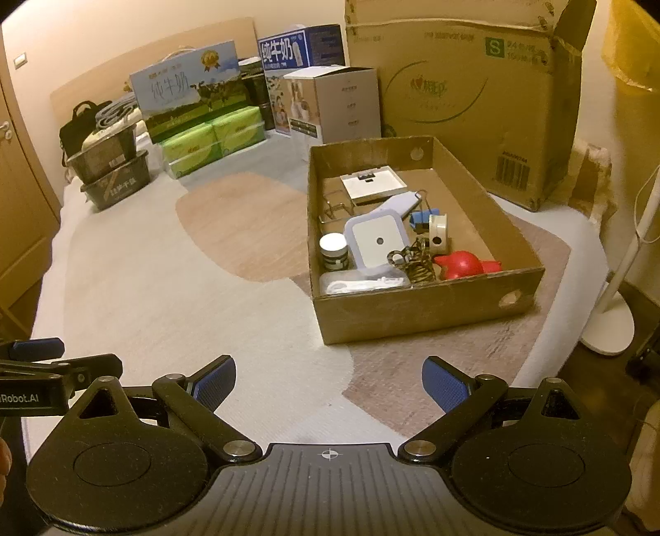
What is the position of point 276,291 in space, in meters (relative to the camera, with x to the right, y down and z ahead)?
(-0.059, 0.007, 0.344)

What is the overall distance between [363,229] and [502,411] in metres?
0.26

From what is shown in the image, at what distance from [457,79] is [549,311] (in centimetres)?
34.9

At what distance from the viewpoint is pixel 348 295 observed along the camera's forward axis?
240 millimetres

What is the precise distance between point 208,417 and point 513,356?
0.27 metres

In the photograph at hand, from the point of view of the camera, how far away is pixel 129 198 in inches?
24.83

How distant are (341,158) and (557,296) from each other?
0.39m

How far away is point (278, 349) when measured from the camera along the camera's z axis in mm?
289

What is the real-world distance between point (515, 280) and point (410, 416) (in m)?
0.15

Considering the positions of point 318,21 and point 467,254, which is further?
point 318,21

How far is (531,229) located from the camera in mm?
360

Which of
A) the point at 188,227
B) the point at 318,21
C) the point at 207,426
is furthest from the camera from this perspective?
the point at 318,21

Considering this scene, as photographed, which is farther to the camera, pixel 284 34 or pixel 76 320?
pixel 284 34

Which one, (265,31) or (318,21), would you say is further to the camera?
(265,31)

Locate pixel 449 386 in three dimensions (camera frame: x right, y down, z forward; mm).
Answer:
(43, 36, 99)

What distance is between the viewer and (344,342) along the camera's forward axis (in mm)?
285

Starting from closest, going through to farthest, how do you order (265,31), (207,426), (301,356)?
(207,426) < (301,356) < (265,31)

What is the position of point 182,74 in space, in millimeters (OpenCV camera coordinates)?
(-353, -508, 550)

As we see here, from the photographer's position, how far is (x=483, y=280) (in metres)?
0.23

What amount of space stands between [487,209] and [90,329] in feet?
1.80

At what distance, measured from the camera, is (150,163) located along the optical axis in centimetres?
73.3

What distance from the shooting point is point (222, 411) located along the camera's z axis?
0.25m

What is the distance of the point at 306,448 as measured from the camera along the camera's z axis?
0.191 feet
